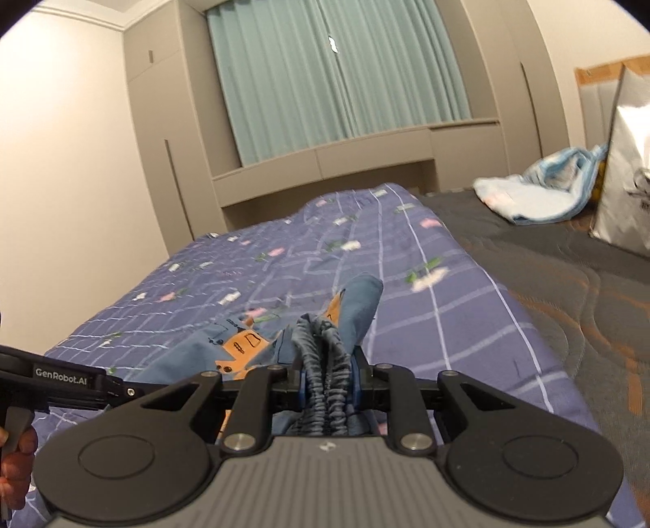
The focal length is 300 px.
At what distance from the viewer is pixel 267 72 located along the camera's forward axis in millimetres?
1886

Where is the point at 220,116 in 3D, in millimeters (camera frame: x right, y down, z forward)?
(-836, -1277, 1965)

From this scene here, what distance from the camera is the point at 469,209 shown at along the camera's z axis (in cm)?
82.3

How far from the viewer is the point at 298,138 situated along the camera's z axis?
2.07 meters

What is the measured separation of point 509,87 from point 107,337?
2.22 m

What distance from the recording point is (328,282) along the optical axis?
454 millimetres

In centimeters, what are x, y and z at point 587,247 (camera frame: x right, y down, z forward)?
(48.3, -6.5, 40.6)

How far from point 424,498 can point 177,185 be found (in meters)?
2.20

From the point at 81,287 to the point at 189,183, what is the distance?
994 mm

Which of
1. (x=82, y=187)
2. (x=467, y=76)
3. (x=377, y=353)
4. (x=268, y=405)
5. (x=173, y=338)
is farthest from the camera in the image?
(x=467, y=76)

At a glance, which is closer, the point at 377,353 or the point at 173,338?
the point at 377,353

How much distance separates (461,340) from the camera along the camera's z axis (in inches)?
9.57

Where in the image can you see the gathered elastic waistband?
(325,366)

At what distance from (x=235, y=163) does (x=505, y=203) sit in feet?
6.57

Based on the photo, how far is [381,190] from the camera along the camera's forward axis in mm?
1109

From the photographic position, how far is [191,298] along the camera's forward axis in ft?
1.95

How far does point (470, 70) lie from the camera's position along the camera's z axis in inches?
59.57

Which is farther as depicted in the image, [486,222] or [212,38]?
[212,38]
